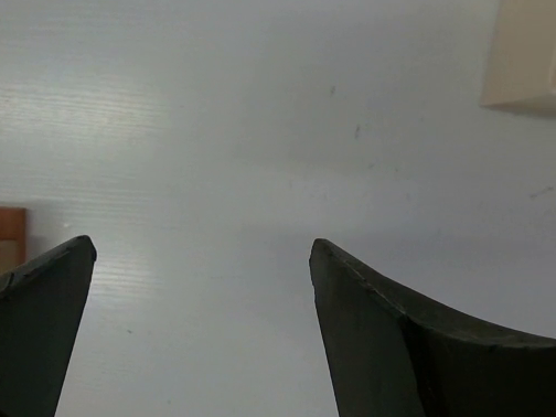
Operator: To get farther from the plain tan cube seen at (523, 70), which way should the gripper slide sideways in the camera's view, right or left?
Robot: left
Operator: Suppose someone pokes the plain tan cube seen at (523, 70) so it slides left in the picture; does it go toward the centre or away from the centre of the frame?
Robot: toward the centre
